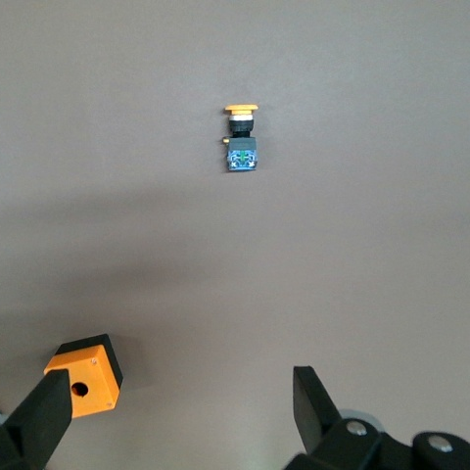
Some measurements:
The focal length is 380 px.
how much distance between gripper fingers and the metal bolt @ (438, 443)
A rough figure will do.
Right now, the metal bolt @ (438, 443) is 4 inches from the gripper tips.
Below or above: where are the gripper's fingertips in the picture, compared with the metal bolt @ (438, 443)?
The gripper's fingertips appear above the metal bolt @ (438, 443) in the picture.
